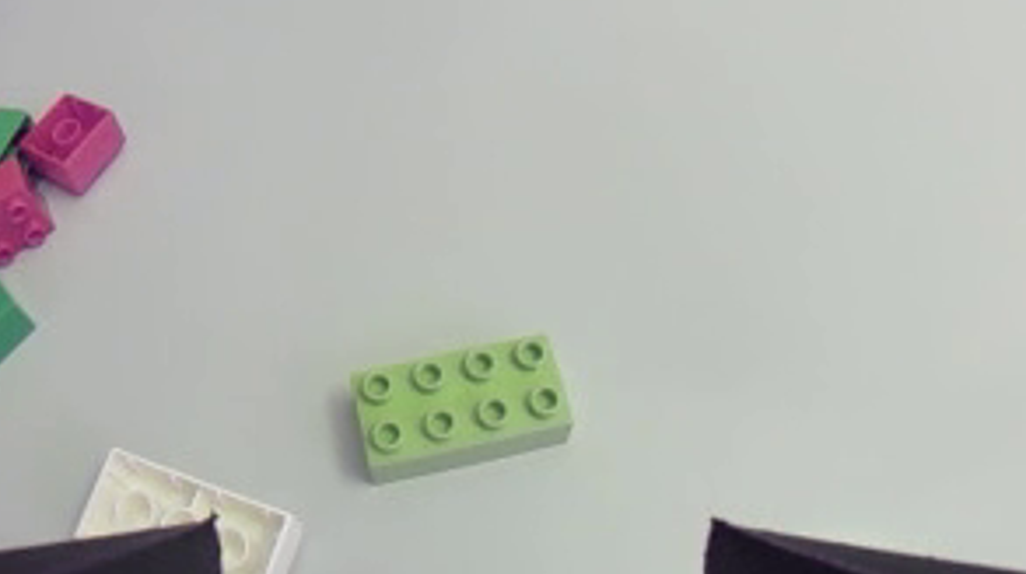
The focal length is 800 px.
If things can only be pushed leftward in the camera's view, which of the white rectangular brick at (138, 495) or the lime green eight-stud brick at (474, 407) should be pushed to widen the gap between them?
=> The white rectangular brick.
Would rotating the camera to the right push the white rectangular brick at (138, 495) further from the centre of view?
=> Yes.
